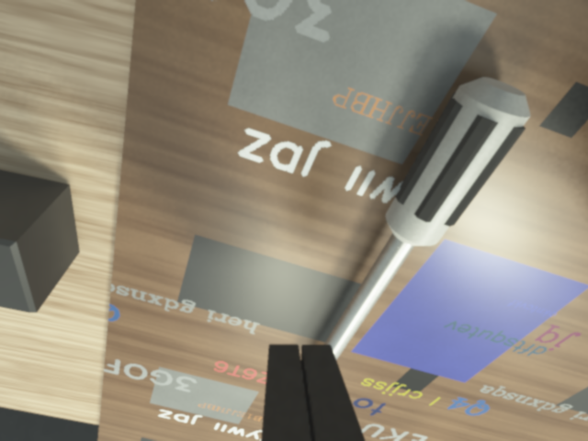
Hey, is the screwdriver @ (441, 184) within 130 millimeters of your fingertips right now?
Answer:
Yes
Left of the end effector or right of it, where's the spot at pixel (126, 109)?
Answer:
Left
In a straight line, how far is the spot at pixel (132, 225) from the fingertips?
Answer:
About 67 millimeters
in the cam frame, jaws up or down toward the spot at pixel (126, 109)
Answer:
Up
